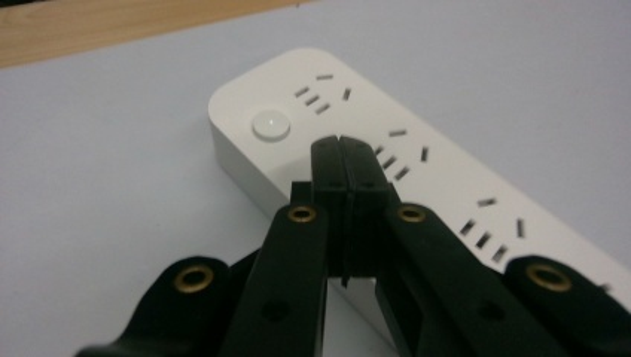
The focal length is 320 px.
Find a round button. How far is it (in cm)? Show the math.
Location: (270, 122)
Edges: (253, 125), (289, 125)
Apparent size = 289 - 253 = 36 px
Physical size: about 1.4 cm
Depth = focal length * physical size / apparent size = 320 * 1.4 / 36 = 12.4 cm
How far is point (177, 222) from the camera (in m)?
0.138
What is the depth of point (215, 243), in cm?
13.5
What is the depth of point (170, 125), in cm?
16.6
